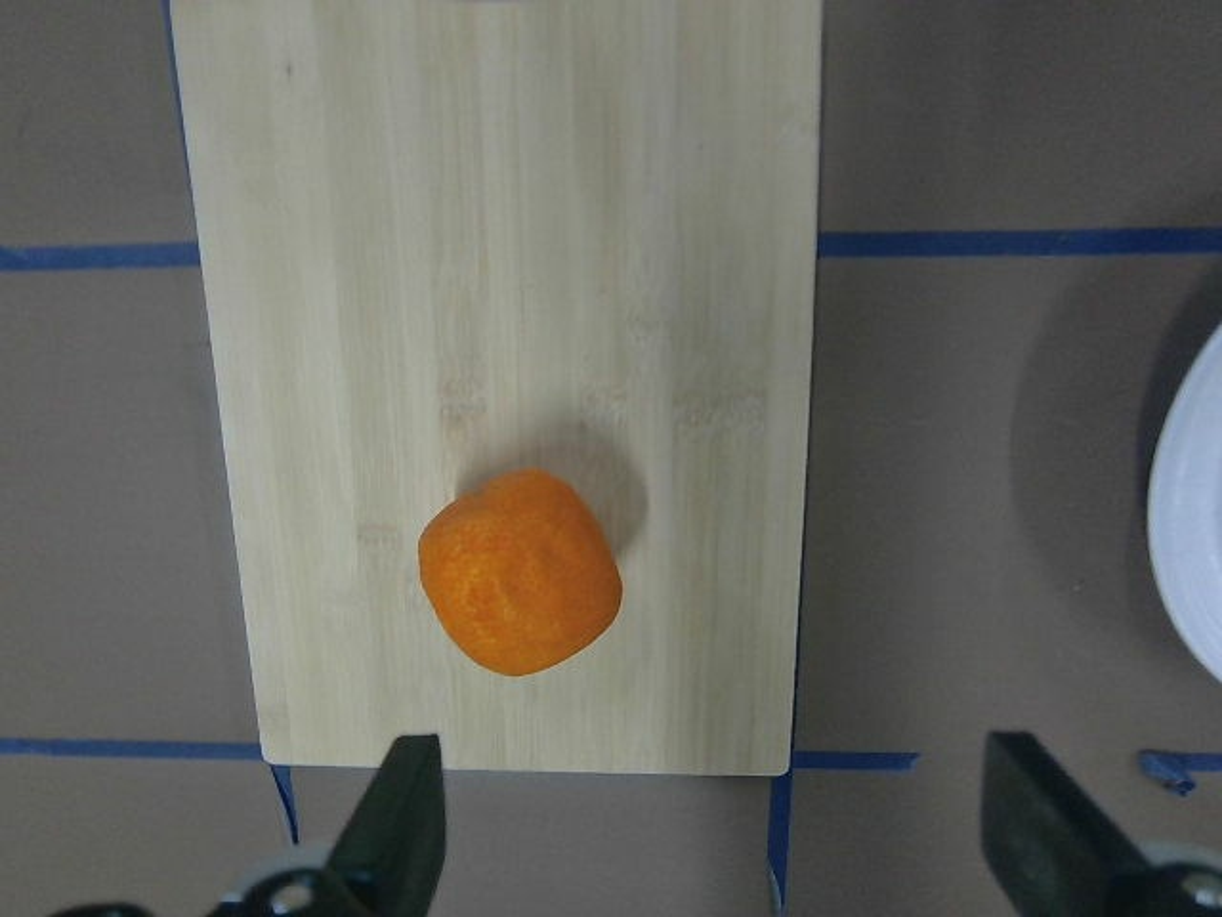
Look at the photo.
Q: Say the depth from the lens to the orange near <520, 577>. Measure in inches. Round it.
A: 11 in
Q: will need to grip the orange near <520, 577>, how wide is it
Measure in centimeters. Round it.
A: 6 cm
